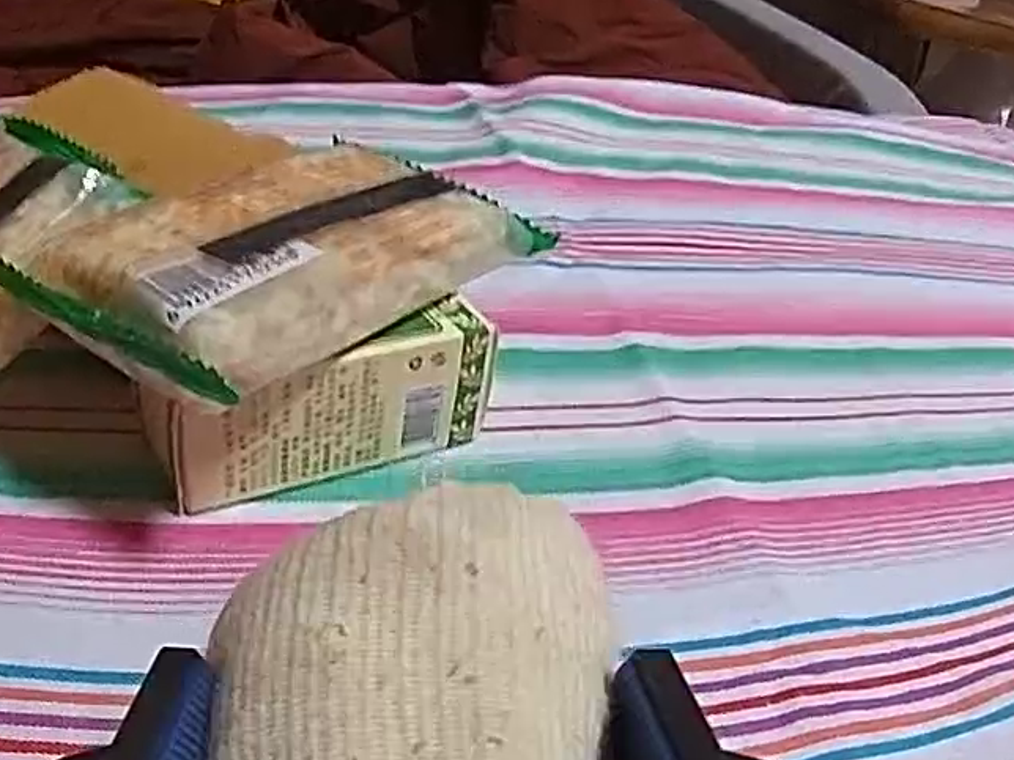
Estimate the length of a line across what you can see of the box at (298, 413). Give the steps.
Actual span ≈ 7.4 cm
Edge pixels: (156, 453), (492, 361)
Apparent span = √((492 − 156)² + (453 − 361)²) = 348 px
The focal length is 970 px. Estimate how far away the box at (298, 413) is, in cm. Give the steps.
Distance = focal length × actual span ÷ apparent span = 970 × 7.4 ÷ 348 = 20.6 cm
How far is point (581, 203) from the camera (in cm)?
32.8
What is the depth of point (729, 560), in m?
0.190
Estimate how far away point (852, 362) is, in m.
0.259
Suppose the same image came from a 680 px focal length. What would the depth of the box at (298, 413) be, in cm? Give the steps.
Distance = focal length × actual span ÷ apparent span = 680 × 7.4 ÷ 348 = 14.5 cm
